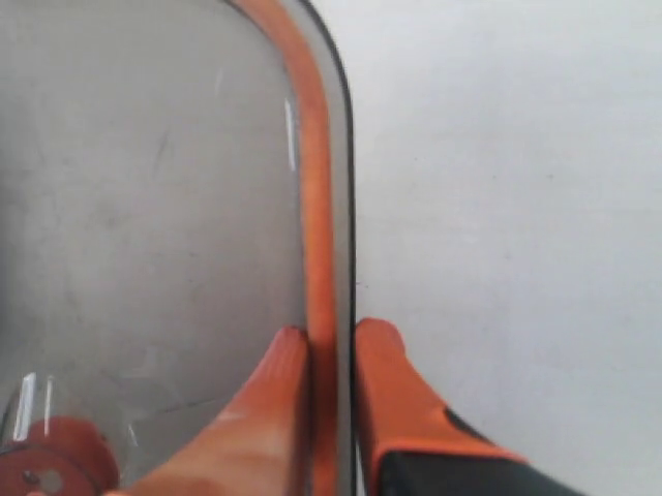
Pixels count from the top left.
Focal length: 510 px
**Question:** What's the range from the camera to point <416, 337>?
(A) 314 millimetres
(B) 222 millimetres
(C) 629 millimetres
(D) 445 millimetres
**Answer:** B

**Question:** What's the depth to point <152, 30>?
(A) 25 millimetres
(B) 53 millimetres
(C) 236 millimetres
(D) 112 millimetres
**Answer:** C

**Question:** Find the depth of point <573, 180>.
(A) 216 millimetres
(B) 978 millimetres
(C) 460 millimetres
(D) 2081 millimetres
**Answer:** A

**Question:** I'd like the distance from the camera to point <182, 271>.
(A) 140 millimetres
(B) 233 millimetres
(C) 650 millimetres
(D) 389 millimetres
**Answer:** B

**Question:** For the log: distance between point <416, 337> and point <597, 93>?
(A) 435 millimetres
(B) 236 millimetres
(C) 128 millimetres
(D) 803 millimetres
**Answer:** C

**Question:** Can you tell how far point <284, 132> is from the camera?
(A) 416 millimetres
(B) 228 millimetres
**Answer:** B

